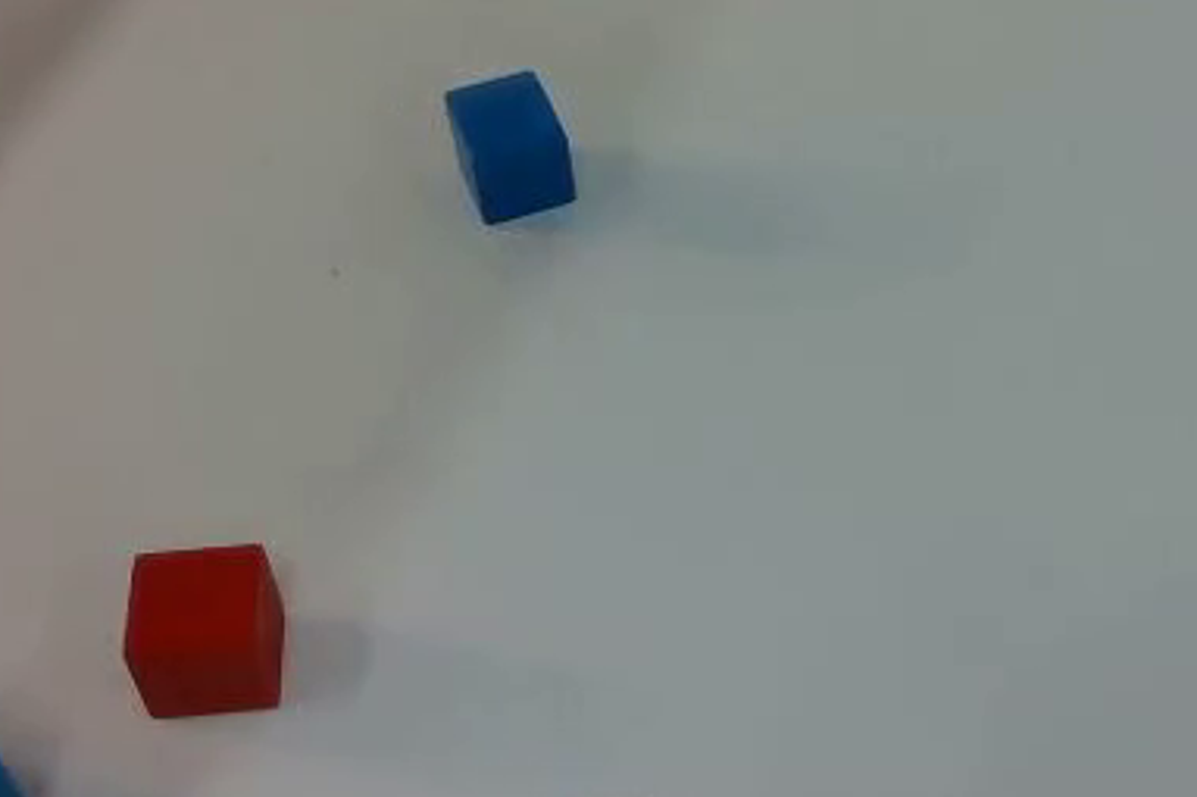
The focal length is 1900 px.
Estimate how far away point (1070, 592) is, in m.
0.464
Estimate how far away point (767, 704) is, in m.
0.445
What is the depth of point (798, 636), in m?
0.457
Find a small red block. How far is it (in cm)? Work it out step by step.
Position in the image: (204, 632)
Edge pixels: (196, 552), (210, 714)
Size in pixels = sqrt((210 - 196)^2 + (714 - 552)^2) = 163 px
Real size: about 3.8 cm
Depth = focal length * real size / size in pixels = 1900 * 3.8 / 163 = 44.3 cm
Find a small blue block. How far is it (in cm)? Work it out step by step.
Position in the image: (504, 145)
Edge pixels: (493, 77), (533, 216)
Size in pixels = sqrt((533 - 493)^2 + (216 - 77)^2) = 145 px
Real size: about 4.1 cm
Depth = focal length * real size / size in pixels = 1900 * 4.1 / 145 = 53.7 cm
